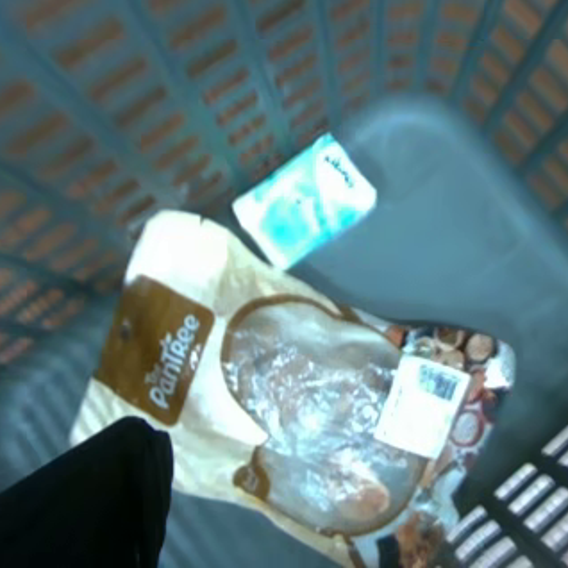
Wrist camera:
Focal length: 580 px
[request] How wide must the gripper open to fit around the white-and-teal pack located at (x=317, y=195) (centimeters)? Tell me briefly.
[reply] The estimated width of the white-and-teal pack located at (x=317, y=195) is 5.2cm.
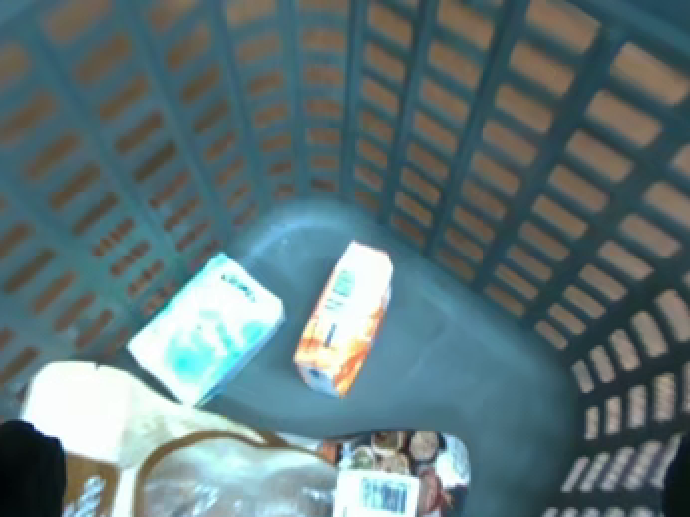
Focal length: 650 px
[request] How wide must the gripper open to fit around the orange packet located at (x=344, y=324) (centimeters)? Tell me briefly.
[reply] The estimated width of the orange packet located at (x=344, y=324) is 3.4cm.
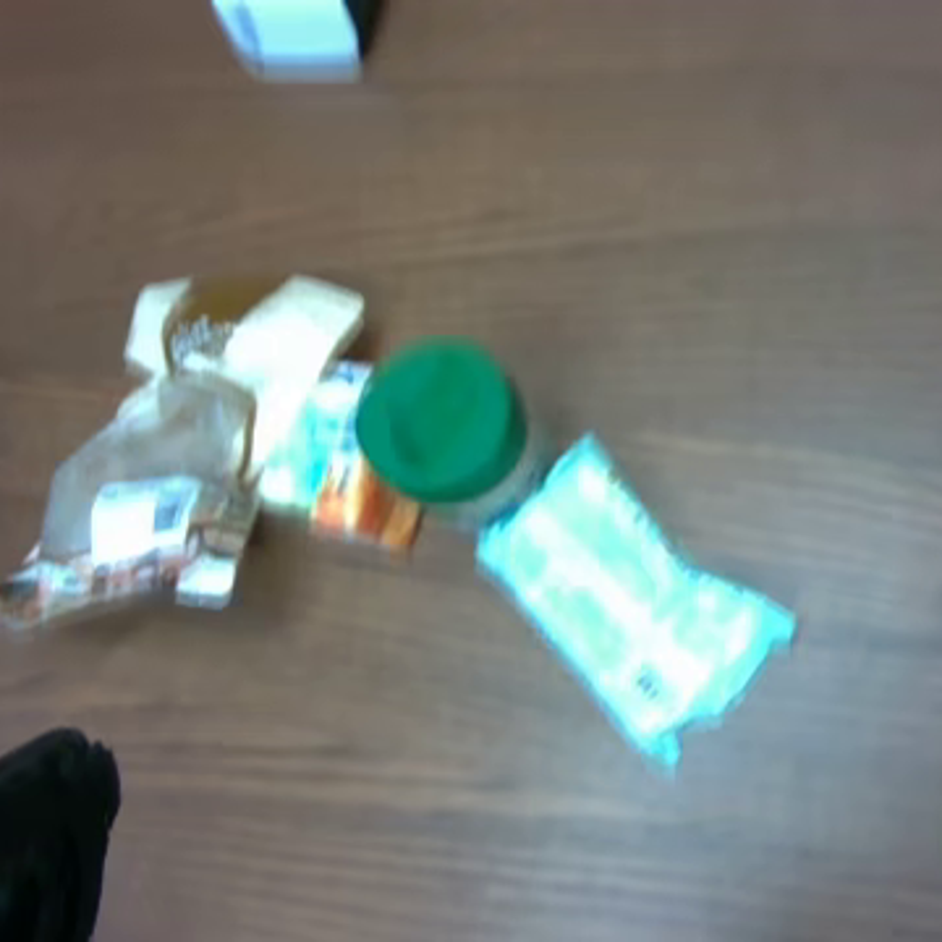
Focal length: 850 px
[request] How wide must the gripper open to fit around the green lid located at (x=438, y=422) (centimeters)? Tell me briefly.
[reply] The estimated width of the green lid located at (x=438, y=422) is 6.8cm.
